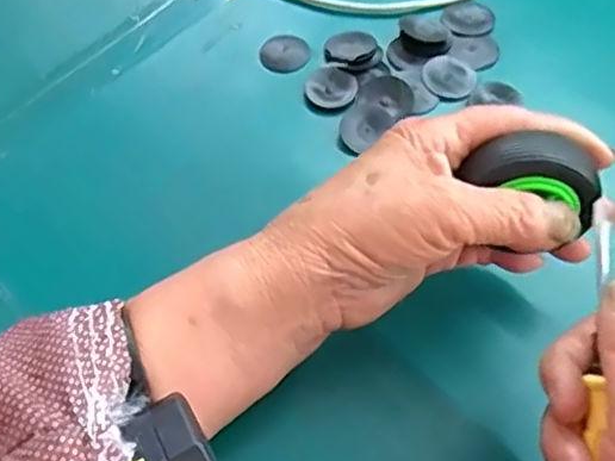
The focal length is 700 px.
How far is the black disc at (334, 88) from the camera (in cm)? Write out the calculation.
Endpoints: (304, 88), (358, 88)
Physical span ≈ 2.9 cm
Span in pixels = 358 - 304 = 54 px
Distance from the camera = focal length * physical span / span in pixels = 700 * 2.9 / 54 = 37.6 cm
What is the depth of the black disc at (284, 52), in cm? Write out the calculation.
Endpoints: (258, 54), (310, 54)
Physical span ≈ 2.9 cm
Span in pixels = 310 - 258 = 52 px
Distance from the camera = focal length * physical span / span in pixels = 700 * 2.9 / 52 = 39.0 cm
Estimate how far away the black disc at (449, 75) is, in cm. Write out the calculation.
Endpoints: (421, 78), (477, 78)
Physical span ≈ 3.0 cm
Span in pixels = 477 - 421 = 56 px
Distance from the camera = focal length * physical span / span in pixels = 700 * 3.0 / 56 = 37.5 cm
